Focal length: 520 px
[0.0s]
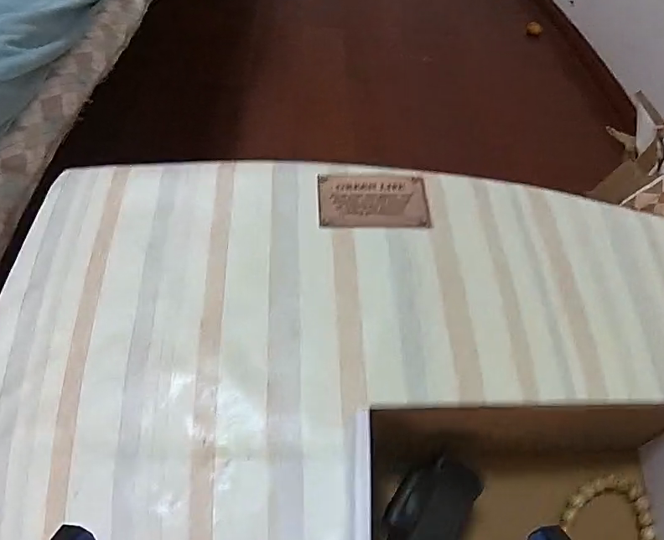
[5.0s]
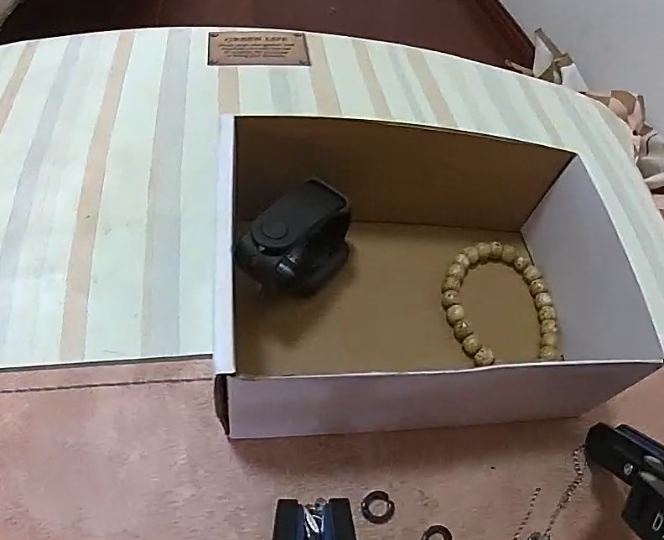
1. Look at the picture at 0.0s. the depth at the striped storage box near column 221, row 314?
11.7 in
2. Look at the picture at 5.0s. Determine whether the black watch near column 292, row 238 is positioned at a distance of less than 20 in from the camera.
Yes
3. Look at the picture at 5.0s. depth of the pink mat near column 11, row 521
6.4 in
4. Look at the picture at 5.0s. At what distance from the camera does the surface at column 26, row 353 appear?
8.2 in
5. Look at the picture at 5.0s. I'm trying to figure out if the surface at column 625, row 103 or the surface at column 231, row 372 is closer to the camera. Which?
The surface at column 231, row 372
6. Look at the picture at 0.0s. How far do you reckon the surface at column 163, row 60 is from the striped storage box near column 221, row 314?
49.1 in
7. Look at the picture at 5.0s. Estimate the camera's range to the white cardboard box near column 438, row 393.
6.9 in
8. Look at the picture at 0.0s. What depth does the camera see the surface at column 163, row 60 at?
51.3 in
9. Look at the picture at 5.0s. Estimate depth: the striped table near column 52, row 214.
10.0 in
